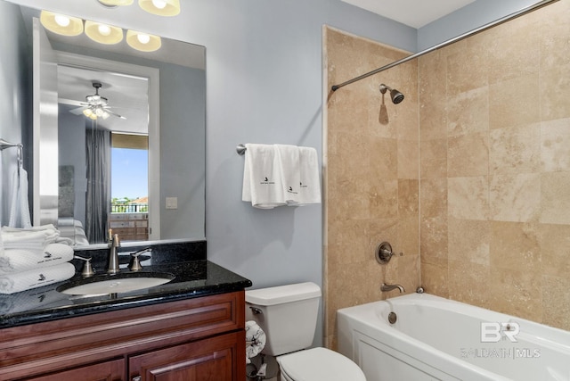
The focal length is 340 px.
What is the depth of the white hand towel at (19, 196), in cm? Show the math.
Edges: (20, 166), (20, 228)
True size ≈ 26.1 cm
Size in pixels = 228 - 166 = 62 px
Distance from the camera = focal length · true size / size in pixels = 340 · 26.1 / 62 = 143.1 cm
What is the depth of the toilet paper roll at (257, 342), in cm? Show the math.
Edges: (249, 320), (250, 362)
True size ≈ 21.5 cm
Size in pixels = √((250 - 249)² + (362 - 320)²) = 42 px
Distance from the camera = focal length · true size / size in pixels = 340 · 21.5 / 42 = 174.0 cm
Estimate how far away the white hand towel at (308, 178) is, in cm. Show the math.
Edges: (308, 147), (311, 204)
True size ≈ 34.6 cm
Size in pixels = √((311 - 308)² + (204 - 147)²) = 57 px
Distance from the camera = focal length · true size / size in pixels = 340 · 34.6 / 57 = 206.4 cm
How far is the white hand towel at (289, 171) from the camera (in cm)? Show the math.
Edges: (286, 144), (295, 205)
True size ≈ 35.8 cm
Size in pixels = √((295 - 286)² + (205 - 144)²) = 62 px
Distance from the camera = focal length · true size / size in pixels = 340 · 35.8 / 62 = 196.3 cm
